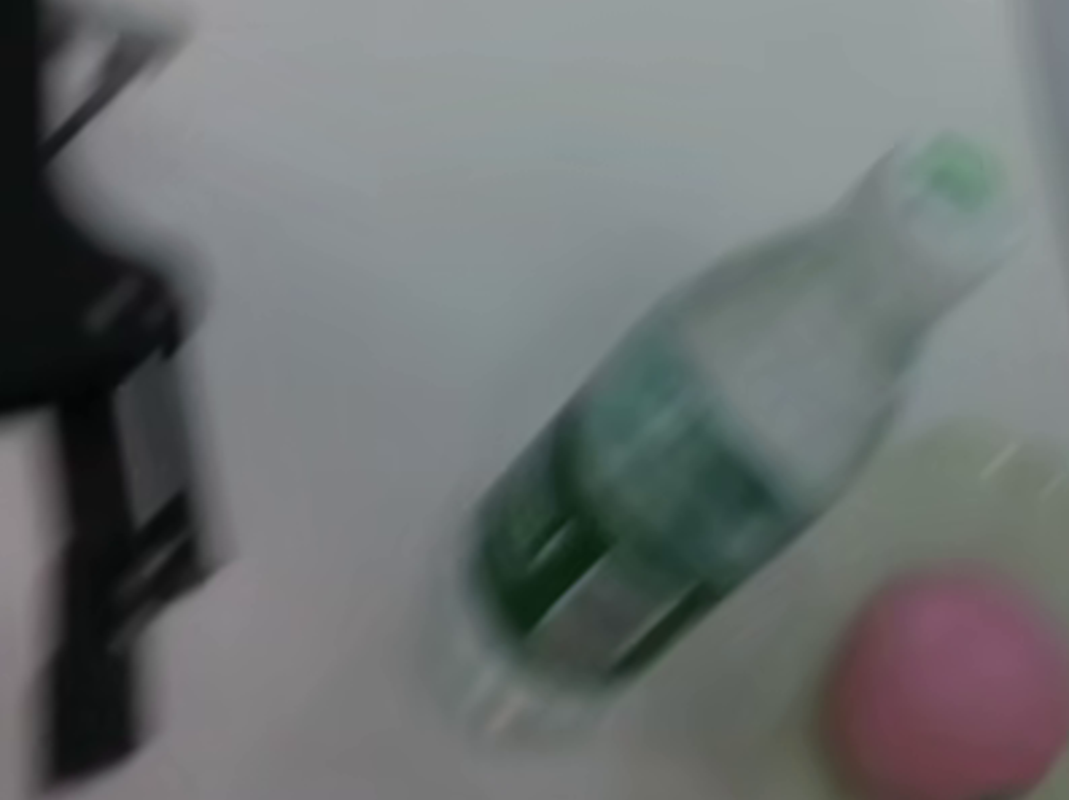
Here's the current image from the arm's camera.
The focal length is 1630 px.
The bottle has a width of 5.5 cm.
